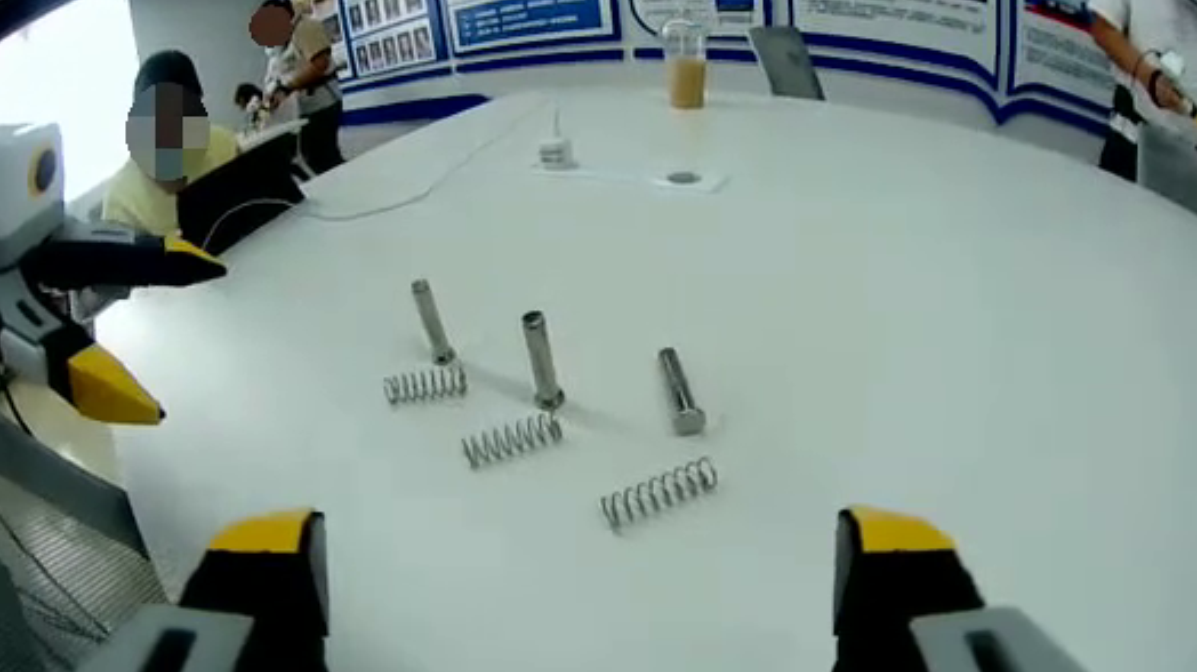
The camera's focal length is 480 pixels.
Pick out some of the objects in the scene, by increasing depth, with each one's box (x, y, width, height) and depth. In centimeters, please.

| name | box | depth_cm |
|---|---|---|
| metal spring | [601, 457, 116, 76] | 20.2 |
| metal bolt | [658, 347, 48, 90] | 22.8 |
| metal spring | [461, 414, 101, 55] | 23.9 |
| metal bolt | [523, 311, 41, 100] | 26.0 |
| metal spring | [384, 366, 84, 39] | 28.7 |
| metal bolt | [411, 279, 46, 87] | 30.3 |
| laptop | [176, 133, 128, 121] | 55.9 |
| small white device | [539, 107, 37, 64] | 58.4 |
| gray mesh chair | [749, 25, 76, 76] | 108.1 |

